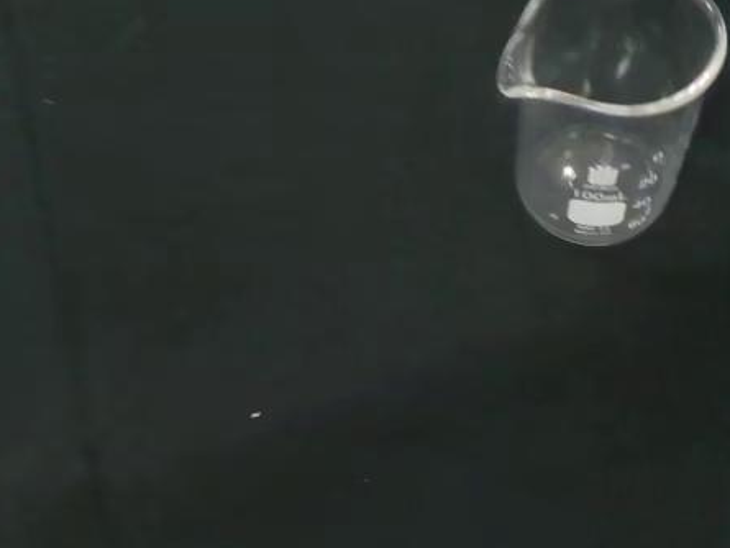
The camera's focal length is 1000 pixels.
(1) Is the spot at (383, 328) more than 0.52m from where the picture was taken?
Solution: No
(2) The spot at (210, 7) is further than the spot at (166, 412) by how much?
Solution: In this image, the spot at (210, 7) is behind the spot at (166, 412) by roughly 0.073m.
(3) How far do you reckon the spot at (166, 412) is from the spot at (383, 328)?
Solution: Between the spot at (166, 412) and the spot at (383, 328), the distance is 0.070m.
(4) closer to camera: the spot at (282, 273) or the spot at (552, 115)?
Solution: Between the spot at (282, 273) and the spot at (552, 115), the lens is nearest to the spot at (552, 115).
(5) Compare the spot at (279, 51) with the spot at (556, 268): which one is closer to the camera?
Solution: Of the spot at (279, 51) and the spot at (556, 268), the camera is closer to the spot at (556, 268).
